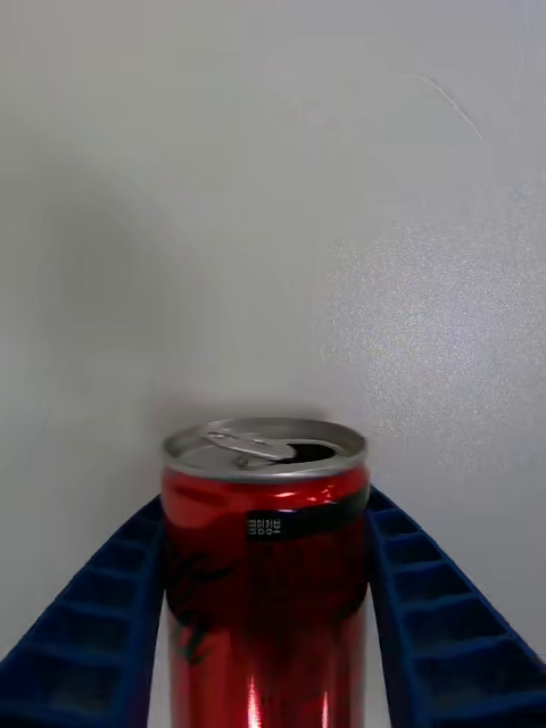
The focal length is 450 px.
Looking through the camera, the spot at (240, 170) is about 13.4 cm away.
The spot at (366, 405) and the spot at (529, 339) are 5.2 cm apart.
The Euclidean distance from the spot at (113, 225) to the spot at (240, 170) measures 4.3 cm.
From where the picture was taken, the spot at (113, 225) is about 13.7 cm away.
